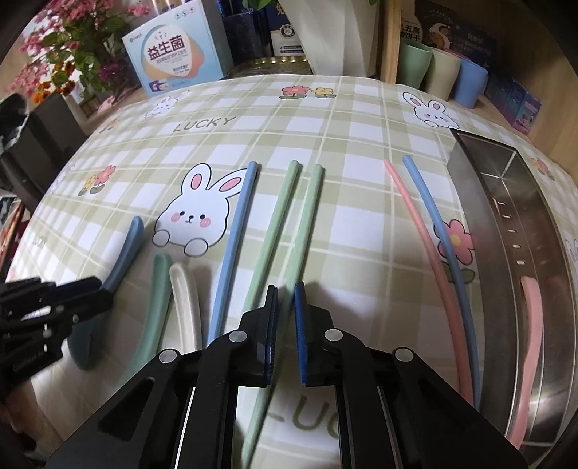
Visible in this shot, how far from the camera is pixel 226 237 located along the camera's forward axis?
15.5 centimetres

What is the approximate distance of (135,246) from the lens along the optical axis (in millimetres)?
151

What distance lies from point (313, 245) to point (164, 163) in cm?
19.2

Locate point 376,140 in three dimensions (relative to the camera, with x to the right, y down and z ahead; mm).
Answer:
(87, -93, 199)

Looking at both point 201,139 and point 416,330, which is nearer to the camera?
point 416,330

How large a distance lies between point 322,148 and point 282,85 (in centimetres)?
18.7

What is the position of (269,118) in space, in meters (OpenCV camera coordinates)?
(-0.022, -0.135, 0.237)

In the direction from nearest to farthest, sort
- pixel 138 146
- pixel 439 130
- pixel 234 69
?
pixel 439 130
pixel 138 146
pixel 234 69

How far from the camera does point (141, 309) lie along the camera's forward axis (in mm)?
130

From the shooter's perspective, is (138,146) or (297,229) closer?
(297,229)

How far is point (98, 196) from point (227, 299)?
0.24 meters

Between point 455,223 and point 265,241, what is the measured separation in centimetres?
14.7

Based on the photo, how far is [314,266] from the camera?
0.14 metres

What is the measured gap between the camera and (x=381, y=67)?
0.29m

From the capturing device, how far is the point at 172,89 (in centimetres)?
45.2

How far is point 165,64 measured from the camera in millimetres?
385

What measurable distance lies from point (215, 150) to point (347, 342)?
213mm

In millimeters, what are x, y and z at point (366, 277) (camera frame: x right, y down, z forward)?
(47, 26, 129)

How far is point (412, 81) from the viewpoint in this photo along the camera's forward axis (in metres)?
0.28

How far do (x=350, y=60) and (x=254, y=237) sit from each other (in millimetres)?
351

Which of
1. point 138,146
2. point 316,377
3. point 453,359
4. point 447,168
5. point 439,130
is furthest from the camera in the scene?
point 138,146

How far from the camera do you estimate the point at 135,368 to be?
10.2 centimetres
